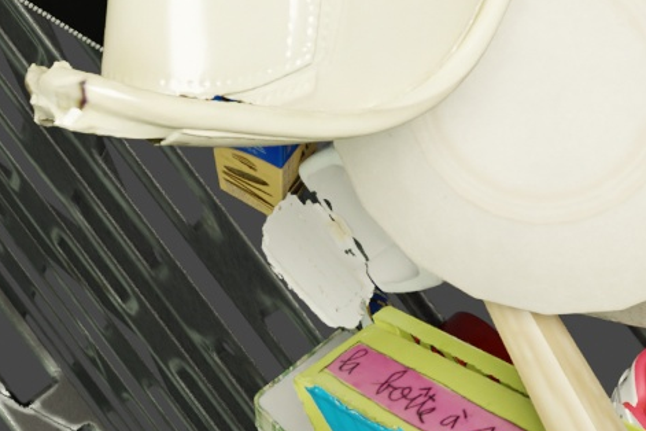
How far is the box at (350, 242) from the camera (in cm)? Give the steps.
Edges: (314, 152), (424, 290)
True span: about 10.8 cm
Span in the image = sqrt((424 - 314)^2 + (290 - 152)^2) = 176 px
Focal length: about 1260 px
Depth = focal length * true span / span in the image = 1260 * 10.8 / 176 = 77.3 cm
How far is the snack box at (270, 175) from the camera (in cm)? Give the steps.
Edges: (213, 151), (314, 151)
True span: about 6.5 cm
Span in the image = 314 - 213 = 101 px
Depth = focal length * true span / span in the image = 1260 * 6.5 / 101 = 81.1 cm
